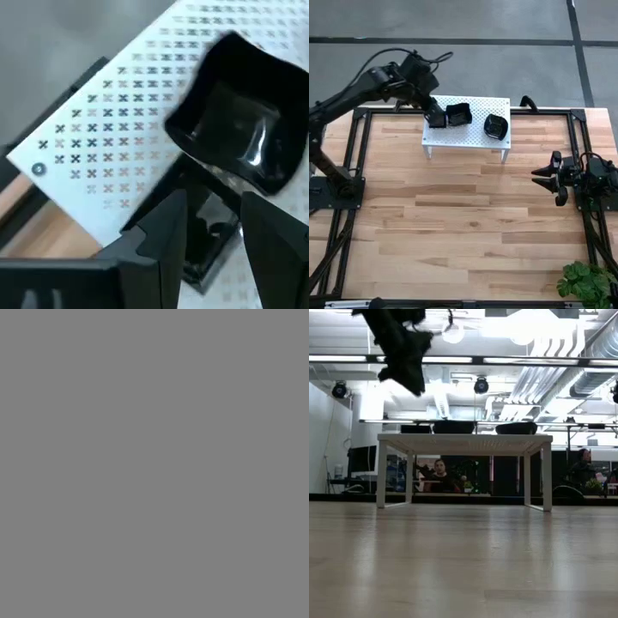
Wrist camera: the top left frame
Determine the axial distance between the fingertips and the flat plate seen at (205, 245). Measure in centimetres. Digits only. 6.6
